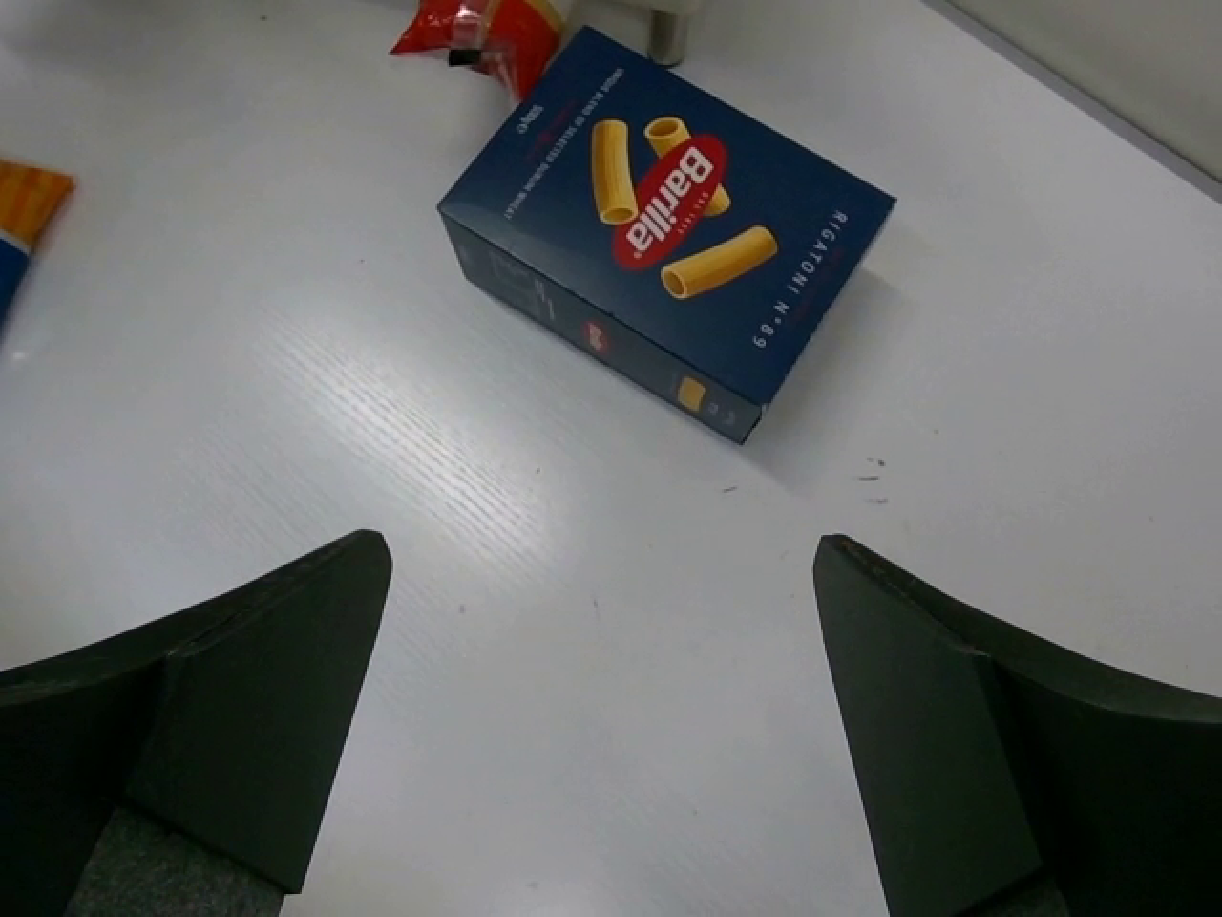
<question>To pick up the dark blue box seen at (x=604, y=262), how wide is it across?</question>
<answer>approx. 7.5 inches</answer>
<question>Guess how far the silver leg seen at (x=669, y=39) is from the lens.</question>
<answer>approx. 18.6 inches</answer>
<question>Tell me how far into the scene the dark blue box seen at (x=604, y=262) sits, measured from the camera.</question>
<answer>approx. 14.6 inches</answer>
